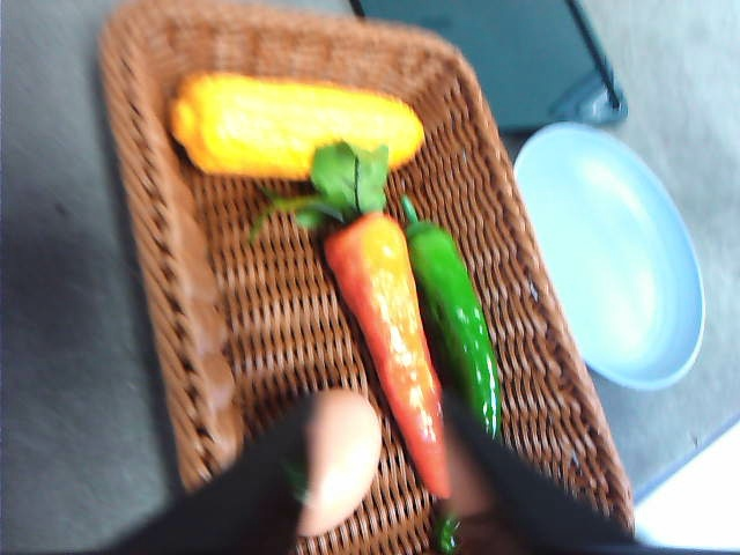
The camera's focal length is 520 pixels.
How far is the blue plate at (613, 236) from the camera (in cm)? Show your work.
Real span ≈ 20.8 cm
Opposite edges: (571, 124), (666, 386)
Apparent span = √((666 - 571)² + (386 - 124)²) = 279 px
Distance from the camera = focal length · real span / apparent span = 520 · 20.8 / 279 = 38.8 cm
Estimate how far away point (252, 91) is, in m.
0.230
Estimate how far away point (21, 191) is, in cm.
22.7
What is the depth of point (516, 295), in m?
0.283
